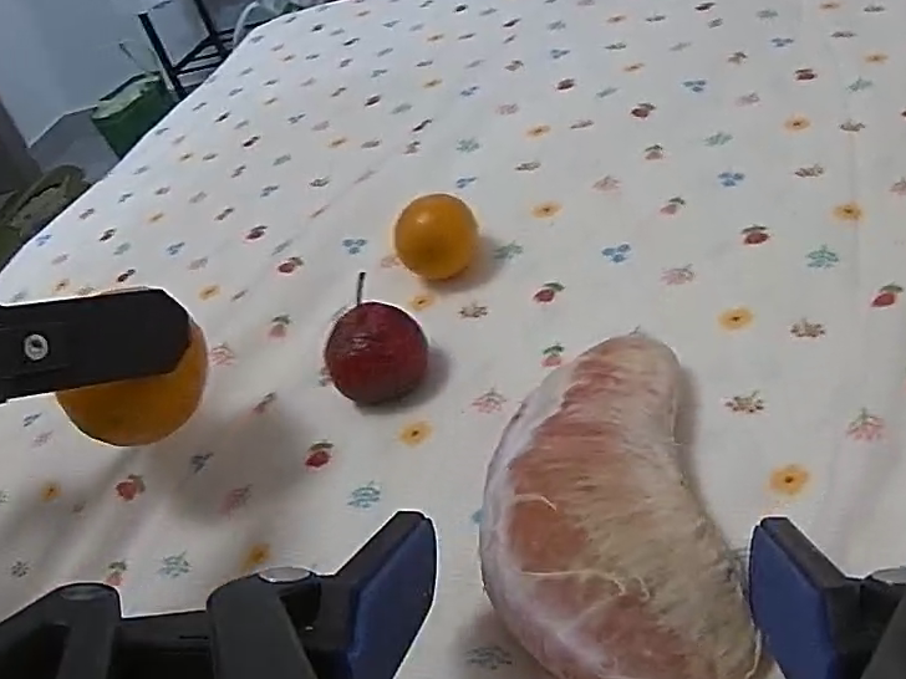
**Question:** the red fruit at <377, 352> how wide
A) 1.2 cm
B) 2.5 cm
**Answer:** B

**Question:** Which is nearest the camera out of the peeled pomelo segment at <606, 566> and the red fruit at <377, 352>?
A) the peeled pomelo segment
B) the red fruit
**Answer:** A

**Question:** Checking: how far is the red fruit at <377, 352> from the peeled pomelo segment at <606, 566>?
A) 10.5 cm
B) 16.3 cm
**Answer:** A

